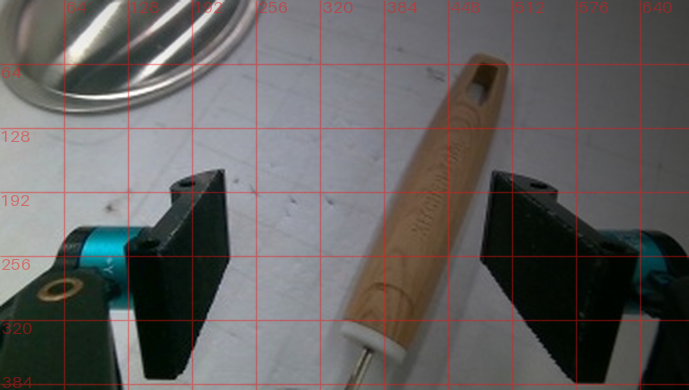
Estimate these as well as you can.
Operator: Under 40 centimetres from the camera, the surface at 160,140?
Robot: Yes.
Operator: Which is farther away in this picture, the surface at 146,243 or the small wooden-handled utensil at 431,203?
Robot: The small wooden-handled utensil at 431,203.
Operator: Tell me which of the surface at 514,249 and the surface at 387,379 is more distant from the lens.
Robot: The surface at 387,379.
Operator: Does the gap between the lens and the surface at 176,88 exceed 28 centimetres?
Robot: No.
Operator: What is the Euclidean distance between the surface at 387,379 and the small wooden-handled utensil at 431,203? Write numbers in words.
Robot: Six centimetres.
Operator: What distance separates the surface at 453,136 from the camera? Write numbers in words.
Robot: Sixteen centimetres.
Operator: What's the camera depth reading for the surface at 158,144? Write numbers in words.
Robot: Eighteen centimetres.
